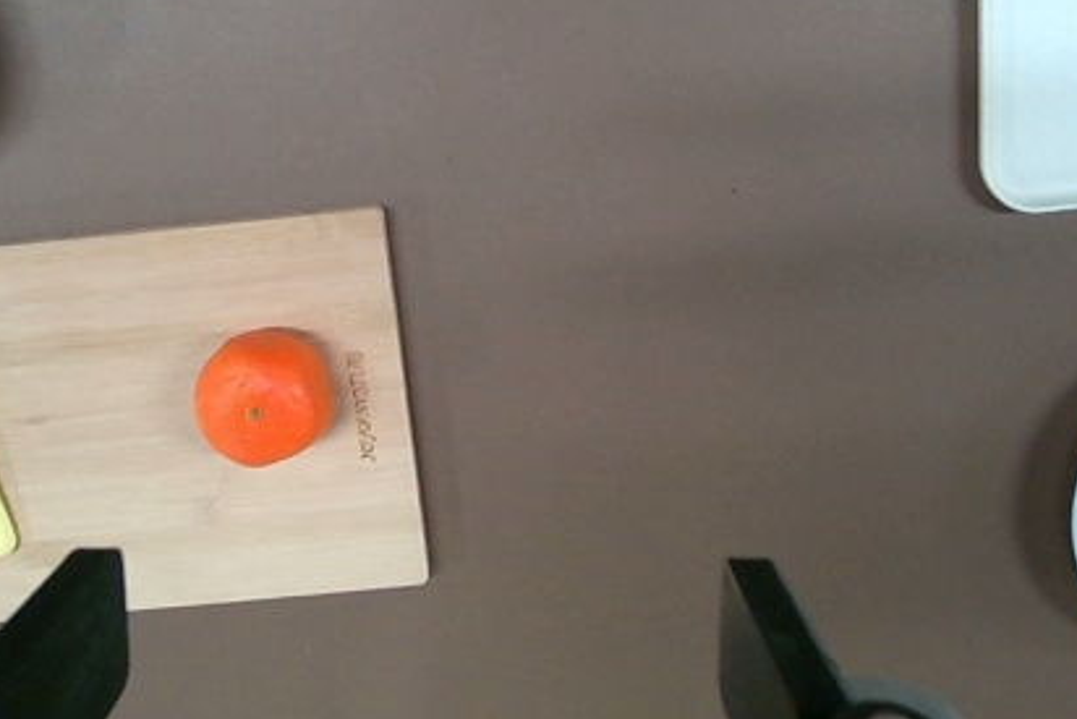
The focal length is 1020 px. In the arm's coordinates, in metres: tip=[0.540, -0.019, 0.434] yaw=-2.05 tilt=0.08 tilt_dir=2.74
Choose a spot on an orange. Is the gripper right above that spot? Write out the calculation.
Orange: at (262, 388)
Where the gripper would land: (467, 216)
Gap right in the picture ≈ -0.110 m
Gap up in the picture ≈ -0.081 m
Picture right, in the arm's axes = (cos(yaw), sin(yaw)) = (cos(-2.05), sin(-2.05)) = (-0.461, -0.887)
Picture up, in the arm's axes = (-sin(yaw), cos(yaw)) = (0.887, -0.461)
Move = gap right × picture right + gap up × picture up = -0.110 × (-0.461, -0.887) + (-0.081) × (0.887, -0.461) = (-0.021, 0.135) m
New position = tip + move = (0.540, -0.019) + (-0.021, 0.135) = (0.519, 0.116) m
Distance to move = √((-0.021)² + 0.135²) = 0.137 m
Lined up (within 0.02 m)? 0.137 ≥ 0.02, so no
